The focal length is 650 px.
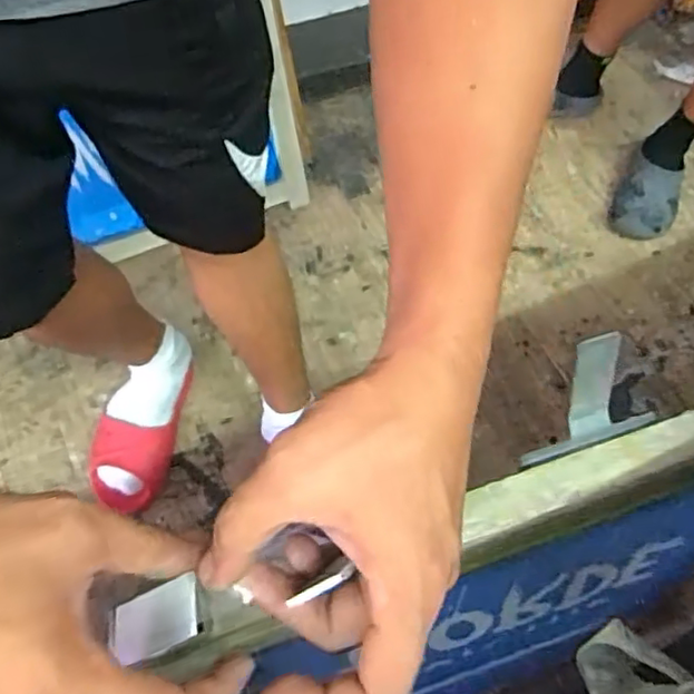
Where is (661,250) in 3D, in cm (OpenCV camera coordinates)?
(61.8, -19.3, 128.0)

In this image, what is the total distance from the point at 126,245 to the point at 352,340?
1.422ft

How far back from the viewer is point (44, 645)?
0.679ft

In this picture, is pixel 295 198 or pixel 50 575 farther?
pixel 295 198

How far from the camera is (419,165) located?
0.27 meters

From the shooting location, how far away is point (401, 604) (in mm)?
231

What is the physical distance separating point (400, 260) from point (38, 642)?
183 millimetres

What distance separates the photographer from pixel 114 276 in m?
0.80

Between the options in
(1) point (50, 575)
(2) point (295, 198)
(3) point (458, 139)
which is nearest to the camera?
(1) point (50, 575)

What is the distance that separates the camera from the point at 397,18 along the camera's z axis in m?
0.28

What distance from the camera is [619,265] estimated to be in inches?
49.77

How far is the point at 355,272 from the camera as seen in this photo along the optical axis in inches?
47.28

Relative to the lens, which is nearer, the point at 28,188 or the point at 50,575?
the point at 50,575

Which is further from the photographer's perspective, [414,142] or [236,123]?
[236,123]

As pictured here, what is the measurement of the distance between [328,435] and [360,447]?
0.49 inches

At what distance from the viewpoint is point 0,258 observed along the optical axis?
54.4 centimetres

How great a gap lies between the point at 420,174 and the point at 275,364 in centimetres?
57.5

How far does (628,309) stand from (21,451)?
3.461 ft

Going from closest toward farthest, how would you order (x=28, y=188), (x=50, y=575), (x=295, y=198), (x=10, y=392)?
(x=50, y=575) → (x=28, y=188) → (x=10, y=392) → (x=295, y=198)

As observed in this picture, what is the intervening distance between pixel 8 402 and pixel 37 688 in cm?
96.5

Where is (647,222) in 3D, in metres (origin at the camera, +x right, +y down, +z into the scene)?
(0.578, -0.242, 1.249)

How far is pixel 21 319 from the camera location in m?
0.60

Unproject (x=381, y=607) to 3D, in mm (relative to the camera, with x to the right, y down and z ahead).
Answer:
(12, 90, 233)
